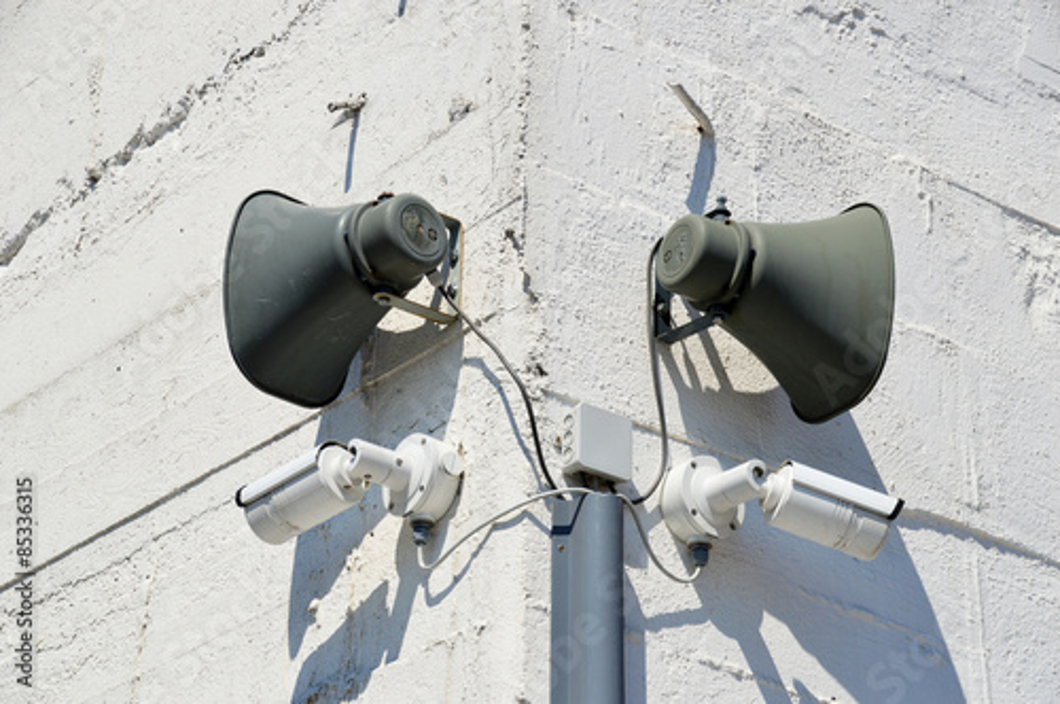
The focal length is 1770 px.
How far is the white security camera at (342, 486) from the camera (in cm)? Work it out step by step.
Endpoints: (237, 490), (460, 487)
Actual span ~ 38.8 cm
Span in the image = sqrt((460 - 237)**2 + (490 - 487)**2) = 223 px
Distance from the camera = focal length * actual span / span in the image = 1770 * 38.8 / 223 = 308.0 cm
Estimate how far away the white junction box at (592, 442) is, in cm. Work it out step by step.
Endpoints: (596, 406), (596, 477)
Actual span ~ 12.2 cm
Span in the image = 477 - 406 = 71 px
Distance from the camera = focal length * actual span / span in the image = 1770 * 12.2 / 71 = 304.1 cm
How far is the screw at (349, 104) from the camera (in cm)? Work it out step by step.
Endpoints: (326, 108), (367, 98)
Actual span ~ 9.2 cm
Span in the image = sqrt((367 - 326)**2 + (108 - 98)**2) = 42 px
Distance from the camera = focal length * actual span / span in the image = 1770 * 9.2 / 42 = 387.7 cm
